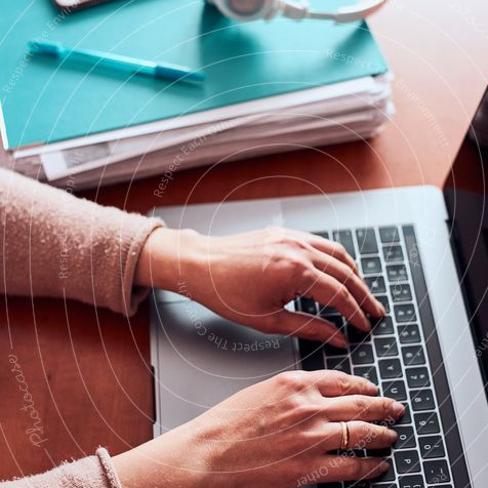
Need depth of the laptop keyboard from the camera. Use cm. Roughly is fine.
101 centimeters.
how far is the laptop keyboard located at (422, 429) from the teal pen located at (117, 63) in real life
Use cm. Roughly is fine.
41 centimeters.
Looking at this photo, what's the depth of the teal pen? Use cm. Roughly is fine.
113 centimeters.
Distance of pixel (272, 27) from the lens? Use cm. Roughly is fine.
116 centimeters.
